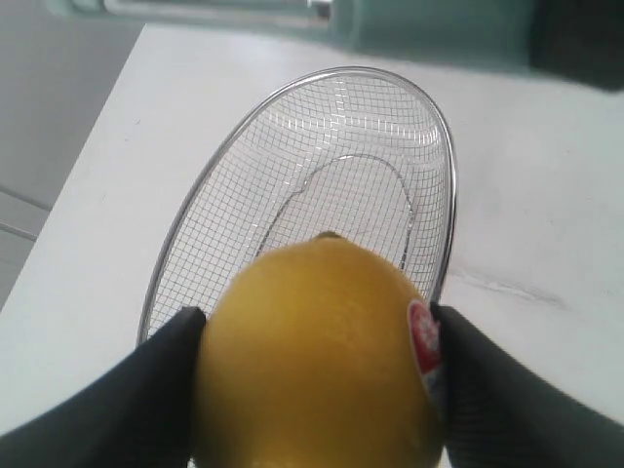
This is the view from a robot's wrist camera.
Q1. Which is farther from the spot the photo was taken from, the spot at (472,253) or the spot at (298,278)?
[A] the spot at (472,253)
[B] the spot at (298,278)
A1. [A] the spot at (472,253)

Q2. What's the depth to the spot at (473,405)?
[A] 8.7 centimetres
[B] 5.7 centimetres
A2. [A] 8.7 centimetres

Q3. what depth is the spot at (563,322) at
[A] 64.5 centimetres
[B] 30.7 centimetres
A3. [B] 30.7 centimetres

Q4. Could you figure out which of the spot at (408,304) and the spot at (431,77) is farther away?
[A] the spot at (431,77)
[B] the spot at (408,304)
A4. [A] the spot at (431,77)

